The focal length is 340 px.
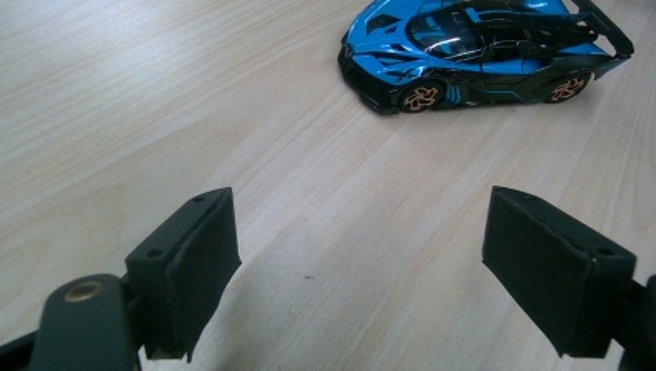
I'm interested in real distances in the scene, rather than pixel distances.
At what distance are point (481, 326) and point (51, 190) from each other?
175mm

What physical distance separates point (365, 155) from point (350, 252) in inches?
1.91

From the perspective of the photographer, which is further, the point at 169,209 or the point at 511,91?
the point at 511,91

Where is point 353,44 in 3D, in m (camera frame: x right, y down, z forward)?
(0.013, -0.072, 0.170)

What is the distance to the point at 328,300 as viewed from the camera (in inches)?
4.91

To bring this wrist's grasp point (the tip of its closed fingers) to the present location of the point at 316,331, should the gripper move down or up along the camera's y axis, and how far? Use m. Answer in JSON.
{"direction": "down", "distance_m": 0.044}

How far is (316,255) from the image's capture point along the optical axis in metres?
0.132

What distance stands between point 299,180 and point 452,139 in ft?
0.271

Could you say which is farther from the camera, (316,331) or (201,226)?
(316,331)

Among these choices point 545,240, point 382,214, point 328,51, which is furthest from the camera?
point 328,51

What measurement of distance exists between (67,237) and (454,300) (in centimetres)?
14.8

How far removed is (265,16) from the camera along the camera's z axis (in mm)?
198

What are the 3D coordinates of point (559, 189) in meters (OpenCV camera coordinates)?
(0.115, 0.002, 0.166)

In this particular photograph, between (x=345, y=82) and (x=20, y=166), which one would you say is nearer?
(x=20, y=166)

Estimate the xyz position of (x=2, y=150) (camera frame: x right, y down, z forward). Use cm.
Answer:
(-13.2, -1.4, 13.5)

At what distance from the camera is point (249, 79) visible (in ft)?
0.566

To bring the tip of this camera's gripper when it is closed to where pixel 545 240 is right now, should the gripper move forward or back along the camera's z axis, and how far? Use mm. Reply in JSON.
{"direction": "back", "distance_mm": 44}

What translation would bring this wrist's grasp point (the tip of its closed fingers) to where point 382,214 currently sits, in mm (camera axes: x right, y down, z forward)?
(14, 5, 32)

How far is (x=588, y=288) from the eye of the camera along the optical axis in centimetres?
6.0

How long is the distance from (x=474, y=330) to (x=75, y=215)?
15.8 centimetres

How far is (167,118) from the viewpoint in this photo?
0.154m

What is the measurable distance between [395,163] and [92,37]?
16.7 cm

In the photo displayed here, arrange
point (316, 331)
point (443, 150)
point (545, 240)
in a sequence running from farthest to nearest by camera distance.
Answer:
point (443, 150) → point (316, 331) → point (545, 240)

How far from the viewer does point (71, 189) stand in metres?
0.132

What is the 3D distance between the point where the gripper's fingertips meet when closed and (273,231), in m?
0.040

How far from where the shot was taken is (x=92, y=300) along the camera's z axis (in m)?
0.060

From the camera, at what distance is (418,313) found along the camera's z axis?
127mm
